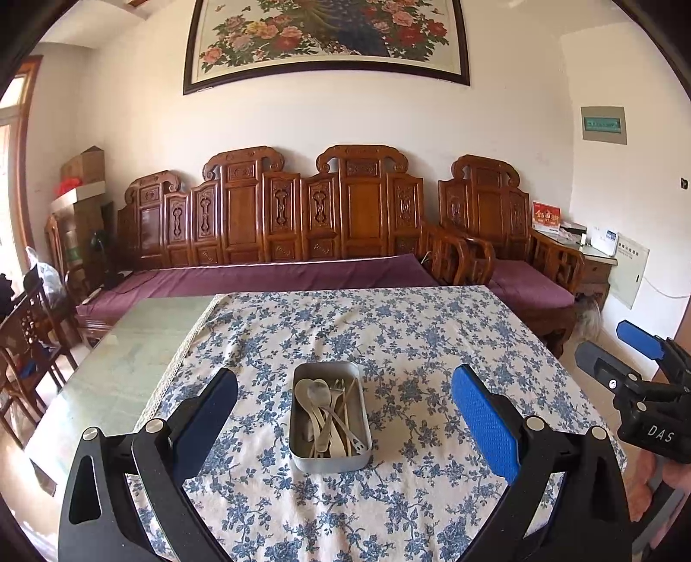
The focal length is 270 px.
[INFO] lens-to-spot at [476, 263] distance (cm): 109
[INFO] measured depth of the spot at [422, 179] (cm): 140
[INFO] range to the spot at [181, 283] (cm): 123
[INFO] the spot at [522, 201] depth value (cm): 142
